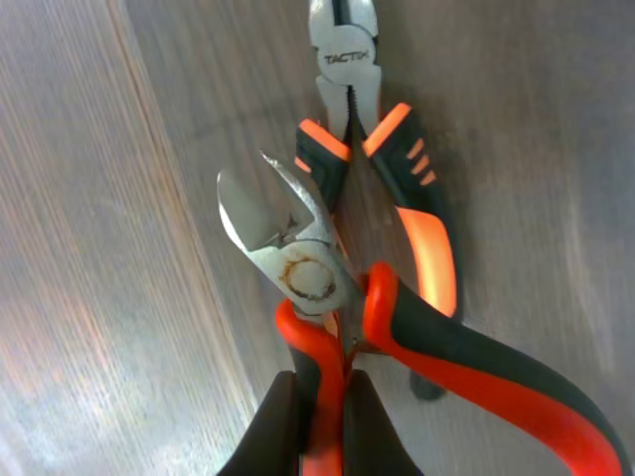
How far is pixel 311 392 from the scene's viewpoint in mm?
82

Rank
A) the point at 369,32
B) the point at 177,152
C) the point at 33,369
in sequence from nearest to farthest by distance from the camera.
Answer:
the point at 369,32 < the point at 177,152 < the point at 33,369

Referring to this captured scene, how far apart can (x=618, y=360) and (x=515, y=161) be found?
3.23 inches

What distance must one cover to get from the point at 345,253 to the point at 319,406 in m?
0.074

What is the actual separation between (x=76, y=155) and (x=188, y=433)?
0.374 feet

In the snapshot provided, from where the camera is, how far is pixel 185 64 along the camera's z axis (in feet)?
0.454

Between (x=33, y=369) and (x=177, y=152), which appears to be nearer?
(x=177, y=152)

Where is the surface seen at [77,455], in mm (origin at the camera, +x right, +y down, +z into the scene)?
(-100, 91, 177)

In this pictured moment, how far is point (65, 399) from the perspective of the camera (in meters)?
0.171

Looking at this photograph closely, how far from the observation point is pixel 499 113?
13.6cm

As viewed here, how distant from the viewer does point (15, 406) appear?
0.173 meters

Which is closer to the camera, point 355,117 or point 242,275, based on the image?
point 355,117

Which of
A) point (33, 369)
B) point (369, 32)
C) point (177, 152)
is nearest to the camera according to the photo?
point (369, 32)

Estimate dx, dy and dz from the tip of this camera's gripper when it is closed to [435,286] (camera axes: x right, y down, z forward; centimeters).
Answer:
(3.8, -2.0, 3.9)

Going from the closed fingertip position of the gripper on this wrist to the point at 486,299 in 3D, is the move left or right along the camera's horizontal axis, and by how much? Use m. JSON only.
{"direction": "right", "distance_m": 0.060}

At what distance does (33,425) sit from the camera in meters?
0.174

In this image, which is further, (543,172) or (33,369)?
(33,369)

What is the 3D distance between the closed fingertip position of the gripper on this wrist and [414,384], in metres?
0.076

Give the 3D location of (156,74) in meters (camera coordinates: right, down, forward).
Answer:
(-0.053, -0.054, 0.139)

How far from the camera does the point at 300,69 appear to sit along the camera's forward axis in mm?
137

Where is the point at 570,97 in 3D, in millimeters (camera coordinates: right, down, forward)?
(79, -44, 134)

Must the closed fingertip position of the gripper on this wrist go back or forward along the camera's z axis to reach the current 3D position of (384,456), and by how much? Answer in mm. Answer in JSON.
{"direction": "back", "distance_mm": 36}

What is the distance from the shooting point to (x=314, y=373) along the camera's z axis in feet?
0.271

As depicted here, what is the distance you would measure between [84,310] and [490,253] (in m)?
0.150

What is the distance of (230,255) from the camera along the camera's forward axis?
0.153 metres

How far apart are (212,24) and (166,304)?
9.8 cm

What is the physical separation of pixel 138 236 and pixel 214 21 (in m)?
0.077
